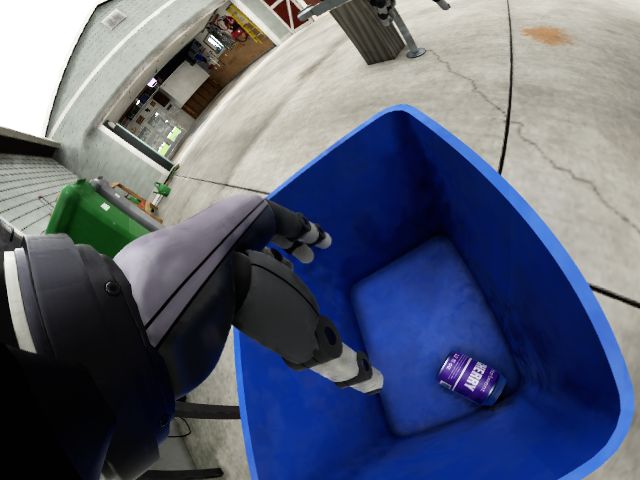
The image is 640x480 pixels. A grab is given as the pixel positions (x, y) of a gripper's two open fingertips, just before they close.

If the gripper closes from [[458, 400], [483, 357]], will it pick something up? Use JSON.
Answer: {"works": true}

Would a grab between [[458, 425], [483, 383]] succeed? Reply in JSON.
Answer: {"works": false, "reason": "finger_hits_object"}

